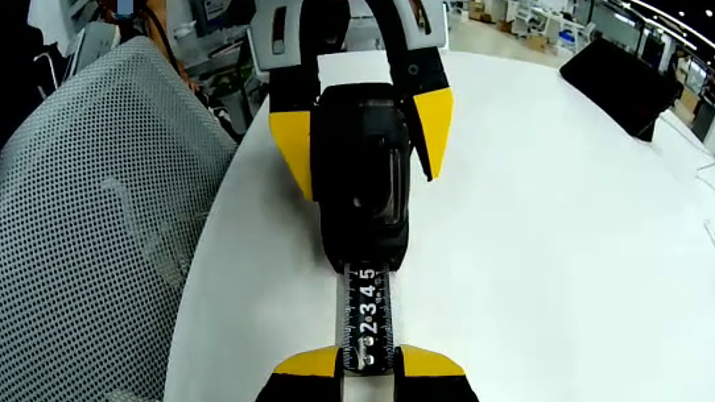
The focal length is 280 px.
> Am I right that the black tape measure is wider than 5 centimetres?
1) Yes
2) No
2) No
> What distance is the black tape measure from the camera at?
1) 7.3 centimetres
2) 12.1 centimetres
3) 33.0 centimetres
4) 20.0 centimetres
2) 12.1 centimetres
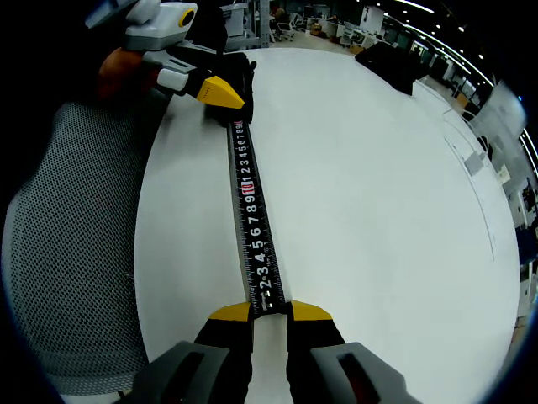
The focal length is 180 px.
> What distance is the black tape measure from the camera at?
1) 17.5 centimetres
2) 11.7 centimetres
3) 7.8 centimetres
2) 11.7 centimetres
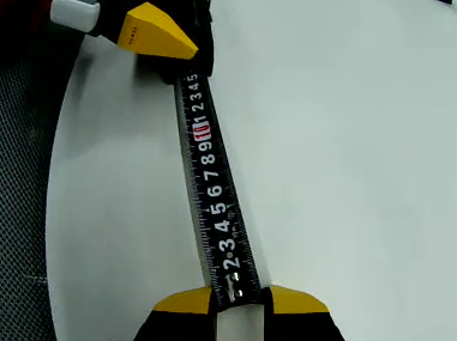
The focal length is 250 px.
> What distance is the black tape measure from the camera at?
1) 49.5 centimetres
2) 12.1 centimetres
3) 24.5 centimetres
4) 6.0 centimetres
2) 12.1 centimetres
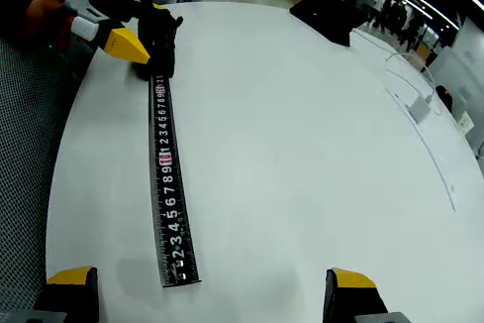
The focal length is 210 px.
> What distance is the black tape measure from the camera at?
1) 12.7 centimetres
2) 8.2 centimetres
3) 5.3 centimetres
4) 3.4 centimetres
1) 12.7 centimetres
